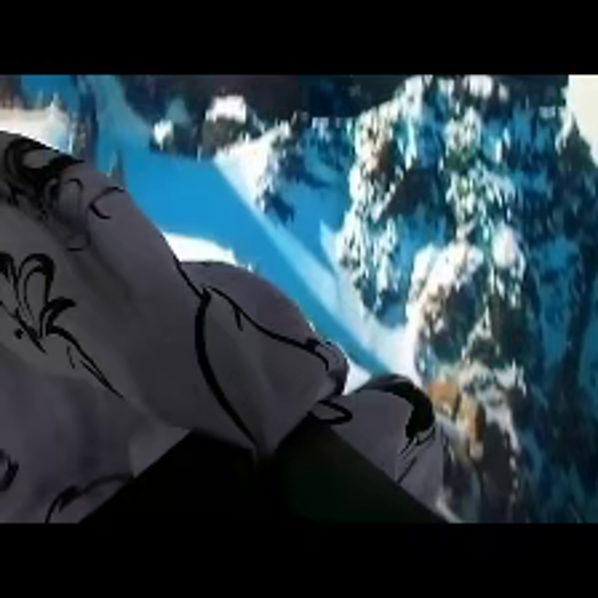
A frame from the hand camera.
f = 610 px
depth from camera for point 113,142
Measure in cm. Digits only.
33.0
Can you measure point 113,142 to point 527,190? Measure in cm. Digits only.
21.8
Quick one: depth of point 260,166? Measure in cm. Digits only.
32.6
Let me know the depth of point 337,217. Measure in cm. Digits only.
32.9
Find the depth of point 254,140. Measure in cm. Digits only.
32.2
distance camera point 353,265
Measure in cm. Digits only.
33.5
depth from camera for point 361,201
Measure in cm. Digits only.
32.5
